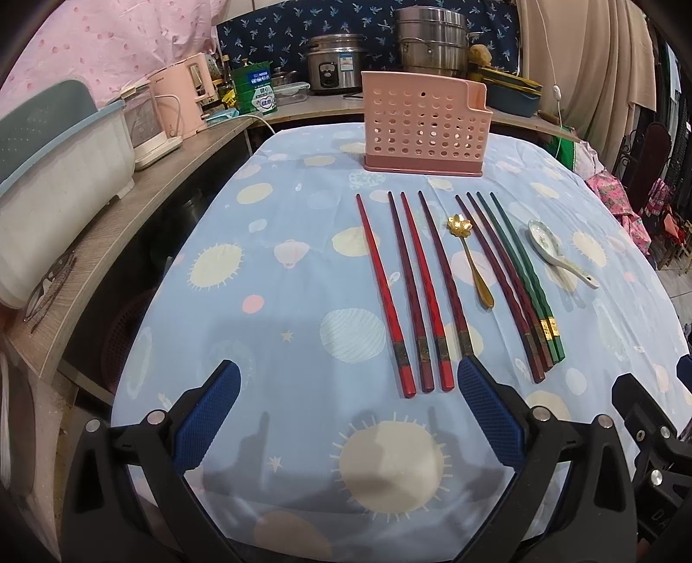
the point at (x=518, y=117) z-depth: 63.1 cm
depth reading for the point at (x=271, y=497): 11.5 cm
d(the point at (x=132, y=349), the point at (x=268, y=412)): 15.9 cm
